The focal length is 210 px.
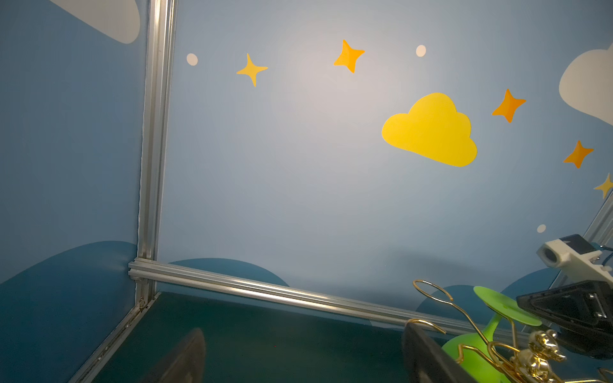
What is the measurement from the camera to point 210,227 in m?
0.524

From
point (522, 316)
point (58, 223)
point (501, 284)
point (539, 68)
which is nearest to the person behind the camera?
point (522, 316)

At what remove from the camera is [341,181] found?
51.8 centimetres

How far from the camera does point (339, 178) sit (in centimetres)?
51.5

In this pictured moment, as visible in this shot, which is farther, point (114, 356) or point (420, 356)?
point (114, 356)

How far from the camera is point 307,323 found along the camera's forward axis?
57.9 cm

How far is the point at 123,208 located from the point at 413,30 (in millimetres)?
681

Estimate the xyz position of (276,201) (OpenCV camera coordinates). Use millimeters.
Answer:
(-62, -24, 519)

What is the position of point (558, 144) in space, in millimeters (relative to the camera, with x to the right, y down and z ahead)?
(635, -162, 535)

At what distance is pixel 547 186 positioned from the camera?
569 mm

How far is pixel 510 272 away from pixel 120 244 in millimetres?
1034

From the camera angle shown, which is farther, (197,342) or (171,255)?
(171,255)

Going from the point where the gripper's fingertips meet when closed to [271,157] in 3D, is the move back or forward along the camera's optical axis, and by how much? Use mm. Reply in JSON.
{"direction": "forward", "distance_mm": 392}

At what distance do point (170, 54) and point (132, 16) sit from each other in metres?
0.064

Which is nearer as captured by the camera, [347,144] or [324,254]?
[347,144]

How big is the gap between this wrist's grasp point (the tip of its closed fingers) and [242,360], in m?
0.433

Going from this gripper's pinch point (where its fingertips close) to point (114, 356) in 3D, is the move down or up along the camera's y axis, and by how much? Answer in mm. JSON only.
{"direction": "down", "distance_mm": 188}

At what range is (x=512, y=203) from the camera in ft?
1.891

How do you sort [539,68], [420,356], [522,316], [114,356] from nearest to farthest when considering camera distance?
[420,356], [522,316], [114,356], [539,68]

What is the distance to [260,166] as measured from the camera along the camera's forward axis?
0.490 metres

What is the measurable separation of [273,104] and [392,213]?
38.1 centimetres

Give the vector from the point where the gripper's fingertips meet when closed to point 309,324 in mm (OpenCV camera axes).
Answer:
(21, 228, 484)

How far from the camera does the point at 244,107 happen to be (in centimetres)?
45.1

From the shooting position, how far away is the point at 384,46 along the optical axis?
17.32 inches

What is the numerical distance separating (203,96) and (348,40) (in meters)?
0.311

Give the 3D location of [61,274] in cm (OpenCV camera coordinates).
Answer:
(-37.4, 8.7, 33.4)

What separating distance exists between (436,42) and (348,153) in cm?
26.8
